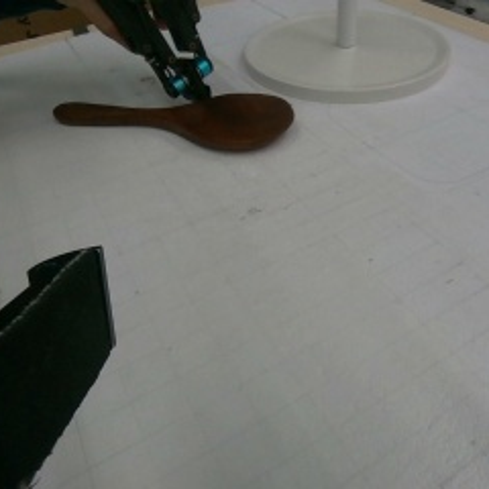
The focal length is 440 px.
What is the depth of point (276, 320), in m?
0.230
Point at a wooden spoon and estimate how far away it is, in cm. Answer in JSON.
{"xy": [235, 121], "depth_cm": 36.2}
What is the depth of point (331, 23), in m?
0.498
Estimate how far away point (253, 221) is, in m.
0.286
